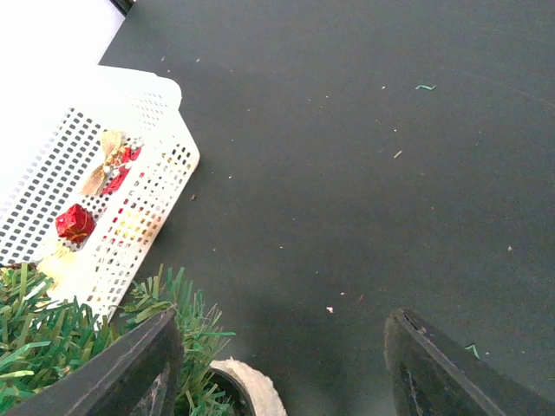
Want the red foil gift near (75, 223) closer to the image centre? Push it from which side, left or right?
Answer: left
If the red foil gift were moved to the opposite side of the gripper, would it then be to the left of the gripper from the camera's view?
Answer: no
